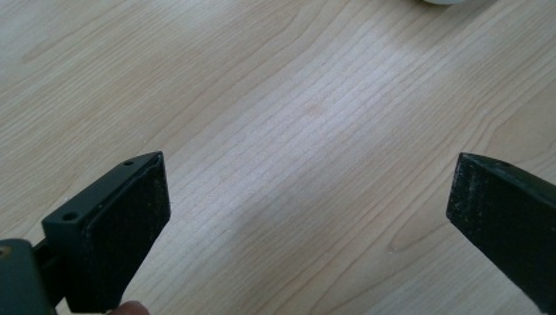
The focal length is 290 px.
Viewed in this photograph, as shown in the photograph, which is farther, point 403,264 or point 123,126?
point 123,126

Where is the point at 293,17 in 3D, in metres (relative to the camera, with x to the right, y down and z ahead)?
(0.009, -0.083, 0.167)

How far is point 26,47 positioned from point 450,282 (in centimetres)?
28.2

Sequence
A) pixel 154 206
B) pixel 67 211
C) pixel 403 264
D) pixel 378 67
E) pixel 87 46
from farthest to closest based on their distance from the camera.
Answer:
1. pixel 87 46
2. pixel 378 67
3. pixel 403 264
4. pixel 154 206
5. pixel 67 211

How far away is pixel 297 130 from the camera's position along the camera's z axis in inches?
6.00

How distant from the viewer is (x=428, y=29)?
6.14 inches

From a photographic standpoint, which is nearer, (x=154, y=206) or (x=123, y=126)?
(x=154, y=206)

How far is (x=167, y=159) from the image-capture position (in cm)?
15.8

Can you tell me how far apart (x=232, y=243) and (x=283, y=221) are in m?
0.028

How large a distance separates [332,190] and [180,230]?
8.1cm

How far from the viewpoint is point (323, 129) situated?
5.93 inches

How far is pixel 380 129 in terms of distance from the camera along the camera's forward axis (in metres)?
0.147

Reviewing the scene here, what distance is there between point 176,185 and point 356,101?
107 millimetres

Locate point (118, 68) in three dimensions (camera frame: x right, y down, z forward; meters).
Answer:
(-0.098, -0.055, 0.174)

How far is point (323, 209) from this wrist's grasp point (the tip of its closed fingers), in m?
0.040

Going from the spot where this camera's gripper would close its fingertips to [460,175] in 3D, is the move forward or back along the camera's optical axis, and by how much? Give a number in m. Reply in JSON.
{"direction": "back", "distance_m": 0.027}

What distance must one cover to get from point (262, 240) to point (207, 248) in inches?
1.13

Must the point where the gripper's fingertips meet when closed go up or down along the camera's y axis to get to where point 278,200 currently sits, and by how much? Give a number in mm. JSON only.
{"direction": "down", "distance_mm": 20}

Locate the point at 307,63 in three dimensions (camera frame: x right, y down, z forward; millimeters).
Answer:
(16, -53, 160)

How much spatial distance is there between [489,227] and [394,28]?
123 millimetres

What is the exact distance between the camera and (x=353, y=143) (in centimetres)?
14.7

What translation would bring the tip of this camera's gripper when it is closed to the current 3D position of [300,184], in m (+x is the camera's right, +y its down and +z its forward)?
(0.002, 0.012, 0.034)

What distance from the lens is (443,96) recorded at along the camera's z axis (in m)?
0.147

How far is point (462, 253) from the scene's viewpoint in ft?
0.426

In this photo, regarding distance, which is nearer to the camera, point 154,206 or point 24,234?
point 154,206

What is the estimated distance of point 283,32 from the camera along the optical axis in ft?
0.545

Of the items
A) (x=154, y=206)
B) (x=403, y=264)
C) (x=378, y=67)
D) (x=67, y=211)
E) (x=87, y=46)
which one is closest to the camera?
(x=67, y=211)
